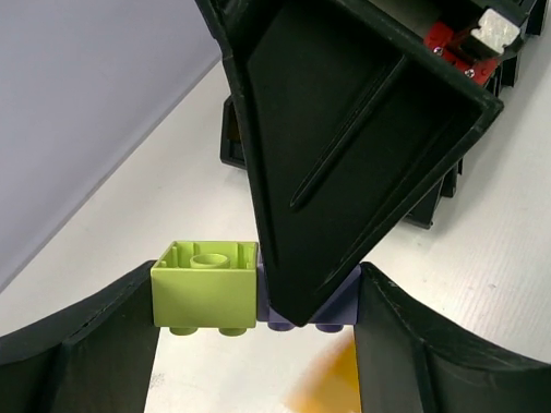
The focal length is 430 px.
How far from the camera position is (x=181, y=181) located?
0.524 m

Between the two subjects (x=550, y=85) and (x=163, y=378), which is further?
(x=550, y=85)

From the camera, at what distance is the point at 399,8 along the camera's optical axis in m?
0.100

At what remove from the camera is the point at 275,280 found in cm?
12.0

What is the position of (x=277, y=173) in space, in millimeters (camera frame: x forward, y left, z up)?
(111, -1, 8)

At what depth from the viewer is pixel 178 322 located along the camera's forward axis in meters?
0.094

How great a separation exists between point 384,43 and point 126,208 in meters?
0.479

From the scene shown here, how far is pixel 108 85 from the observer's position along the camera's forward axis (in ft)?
1.907

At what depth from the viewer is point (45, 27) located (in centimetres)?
49.8

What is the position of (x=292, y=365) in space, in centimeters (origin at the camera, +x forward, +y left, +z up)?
(34.5, -1.4, -13.1)

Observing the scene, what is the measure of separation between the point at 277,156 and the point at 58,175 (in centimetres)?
53.6

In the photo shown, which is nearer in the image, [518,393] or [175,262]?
[518,393]

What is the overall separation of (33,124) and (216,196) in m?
0.248

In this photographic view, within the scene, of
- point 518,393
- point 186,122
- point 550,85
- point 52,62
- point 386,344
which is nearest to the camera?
point 518,393

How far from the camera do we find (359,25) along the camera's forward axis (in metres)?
0.096

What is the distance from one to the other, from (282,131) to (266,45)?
0.020 metres

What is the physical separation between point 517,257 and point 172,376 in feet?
1.107

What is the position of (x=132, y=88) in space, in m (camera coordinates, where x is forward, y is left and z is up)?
(0.612, 0.205, 0.168)

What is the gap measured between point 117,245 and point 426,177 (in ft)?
1.476

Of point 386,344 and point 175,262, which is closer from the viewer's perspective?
point 386,344

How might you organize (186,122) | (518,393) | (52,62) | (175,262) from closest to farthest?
(518,393), (175,262), (52,62), (186,122)

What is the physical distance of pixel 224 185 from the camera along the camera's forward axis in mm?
498

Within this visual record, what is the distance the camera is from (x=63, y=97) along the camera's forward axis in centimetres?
53.7
